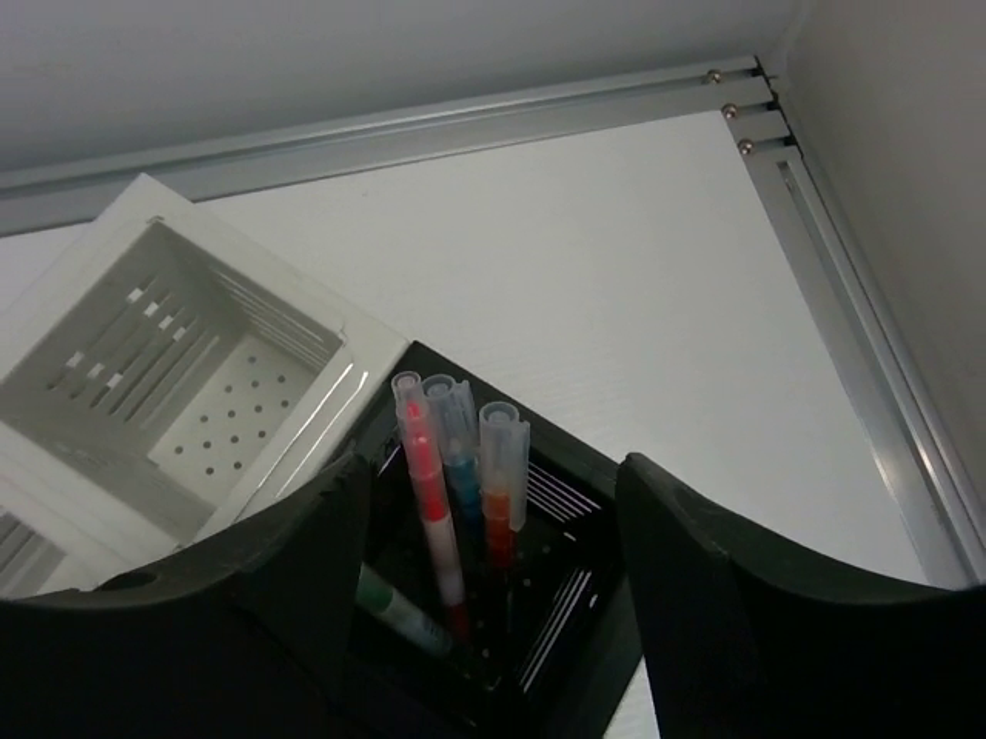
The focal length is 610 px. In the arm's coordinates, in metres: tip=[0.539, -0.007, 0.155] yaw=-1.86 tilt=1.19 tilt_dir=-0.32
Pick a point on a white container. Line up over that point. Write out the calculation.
White container: pixel (187, 377)
Going straight down, the gripper lands at: (485, 492)
Error right in the image ≈ -0.127 m
Error up in the image ≈ 0.060 m
Image right, in the arm's axes = (cos(yaw), sin(yaw)) = (cos(-1.86), sin(-1.86)) = (-0.285, -0.958)
Image up, in the arm's axes = (-sin(yaw), cos(yaw)) = (0.958, -0.285)
Move = error right · image right + error up · image up = -0.127 · (-0.285, -0.958) + 0.060 · (0.958, -0.285) = (0.094, 0.105) m
Goal = tip + move = (0.539, -0.007) + (0.094, 0.105) = (0.633, 0.098) m
Length of the move = √(0.094² + 0.105²) = 0.141 m
Lined up before the move (within 0.02 m)? 0.141 ≥ 0.02, so no
